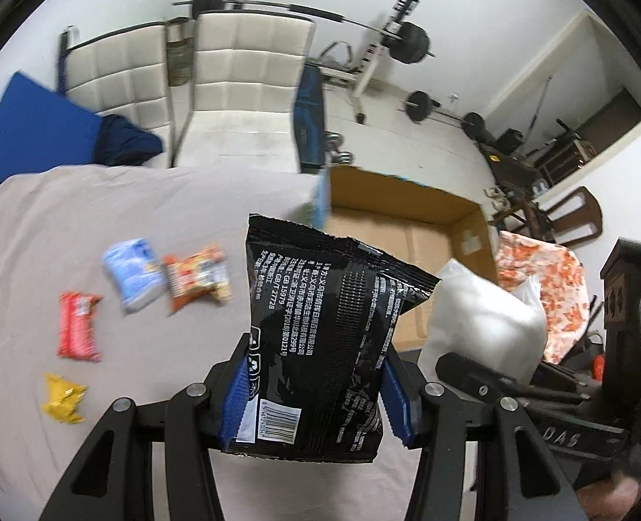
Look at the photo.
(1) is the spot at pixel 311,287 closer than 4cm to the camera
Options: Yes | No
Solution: No
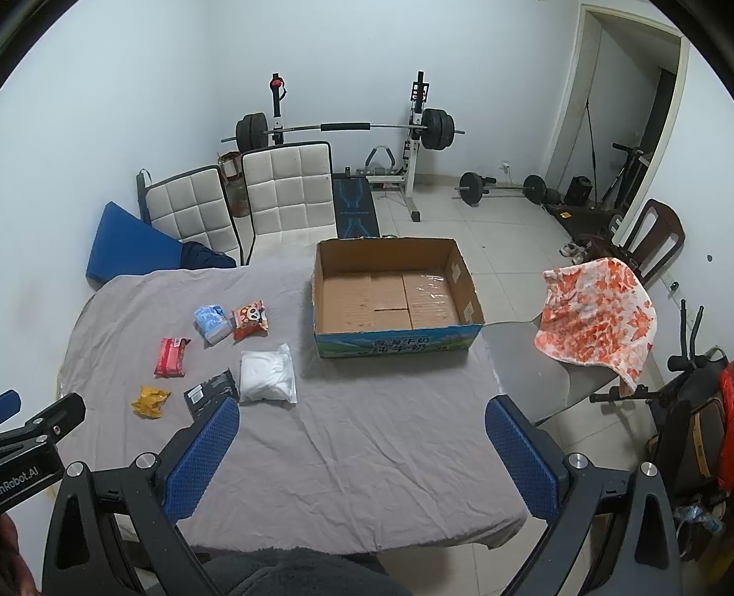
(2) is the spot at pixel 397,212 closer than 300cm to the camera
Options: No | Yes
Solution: Yes
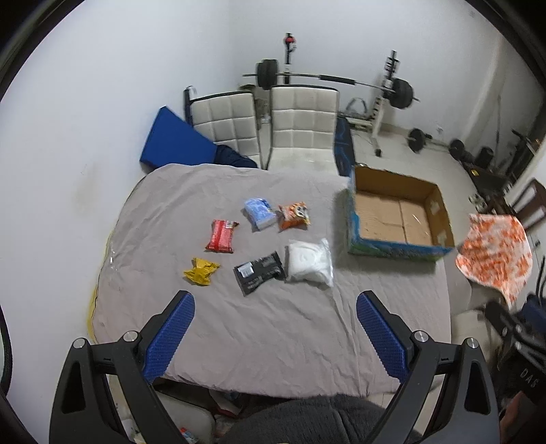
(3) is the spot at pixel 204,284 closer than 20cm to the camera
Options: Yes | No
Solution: No
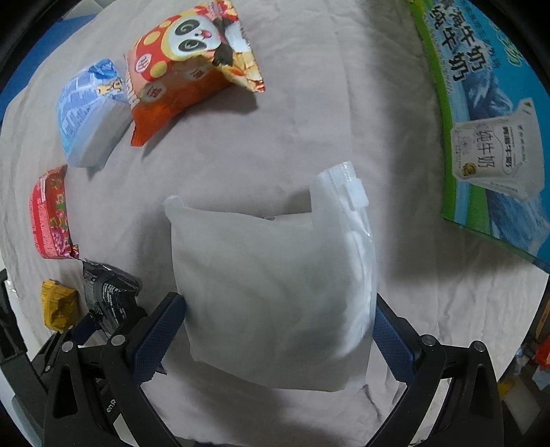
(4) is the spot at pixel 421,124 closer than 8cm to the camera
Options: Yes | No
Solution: No
